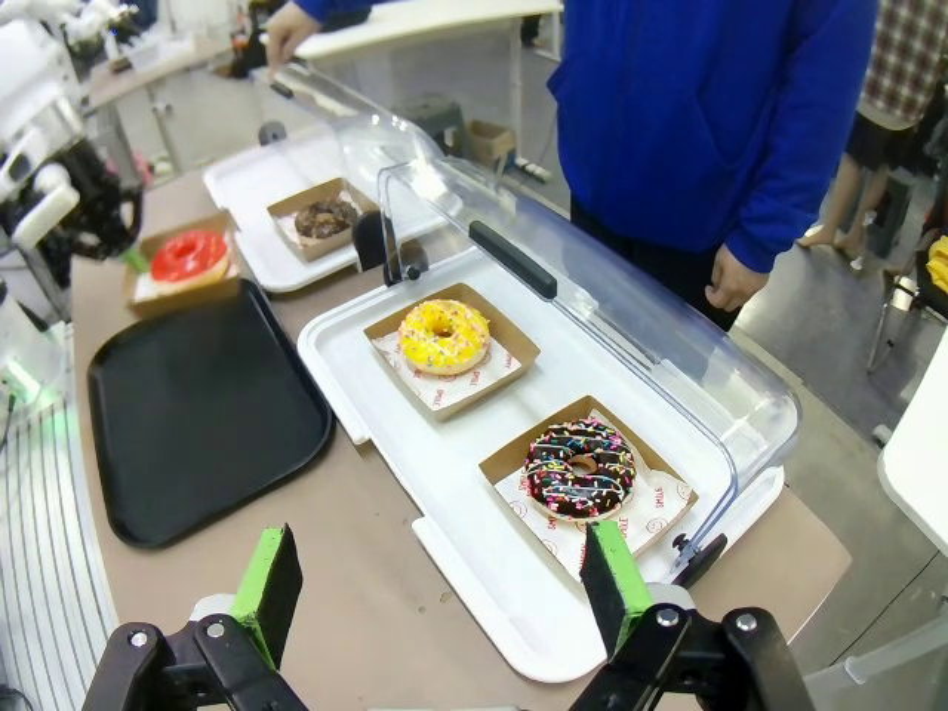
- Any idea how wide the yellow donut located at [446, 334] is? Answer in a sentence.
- Edge to edge, the yellow donut located at [446, 334] spans 9.1 centimeters.
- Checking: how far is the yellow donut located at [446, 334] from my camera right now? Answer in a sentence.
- By my estimate, the yellow donut located at [446, 334] is 55.8 centimeters from the camera.
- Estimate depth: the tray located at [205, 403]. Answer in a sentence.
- The estimated depth of the tray located at [205, 403] from the camera is 54.5 centimeters.
